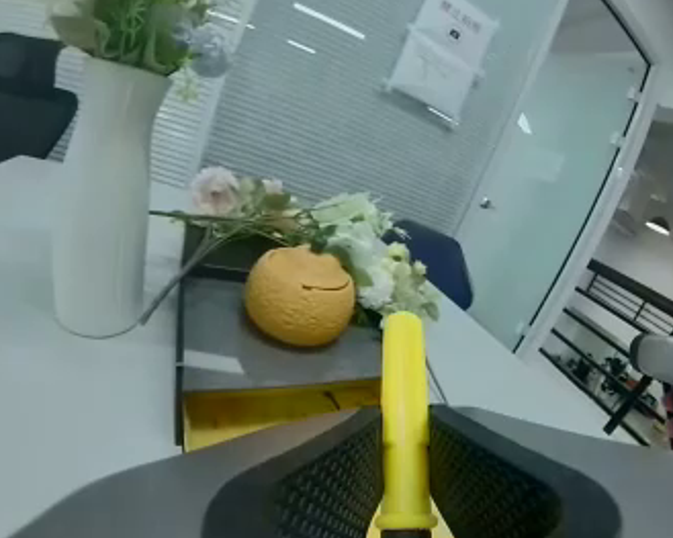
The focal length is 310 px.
Please compute the straight-line distance between the screwdriver located at [404, 412] and the spot at pixel [232, 236]. In mm, please. Roughly is fine. Tell me briefly.
=> About 294 mm, straight-line.
Taking 300 mm as the threshold, is the screwdriver located at [404, 412] beyond it from the camera?
=> No
What margin of depth does the spot at pixel [534, 346] have over the spot at pixel [232, 236], in mm? Roughly is fine. Tell me briefly.
=> Just about 1394 mm.
